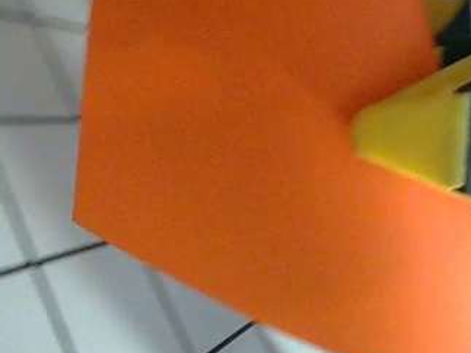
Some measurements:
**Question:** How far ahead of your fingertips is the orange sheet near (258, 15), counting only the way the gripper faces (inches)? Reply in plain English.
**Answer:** Ignoring sideways offset, the orange sheet is ahead of the fingertips along the tool axis by 4.7 in.

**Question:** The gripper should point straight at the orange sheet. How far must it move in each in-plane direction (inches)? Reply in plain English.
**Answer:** Lining the jaws up with the orange sheet requires a translation of 0.8 in to the right and 0.3 in up.

